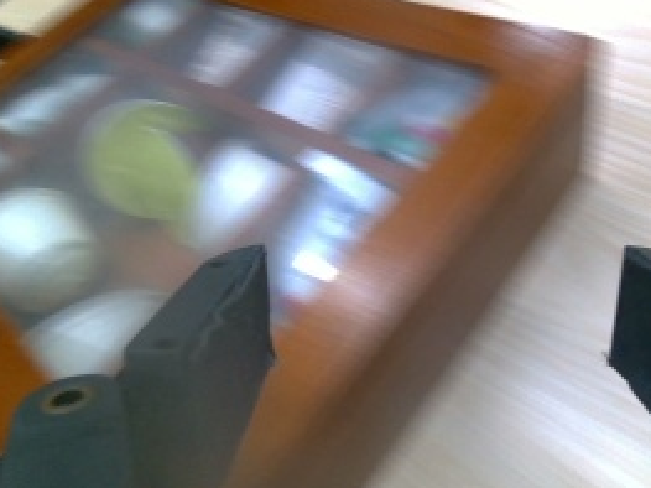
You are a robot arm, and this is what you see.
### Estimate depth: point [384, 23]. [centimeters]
21.0 cm

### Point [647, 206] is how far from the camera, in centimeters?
19.0 cm

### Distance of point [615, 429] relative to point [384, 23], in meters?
0.167 m

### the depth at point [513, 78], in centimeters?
16.5 cm

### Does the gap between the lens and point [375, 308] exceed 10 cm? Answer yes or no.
yes

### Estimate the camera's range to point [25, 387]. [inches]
6.5 in

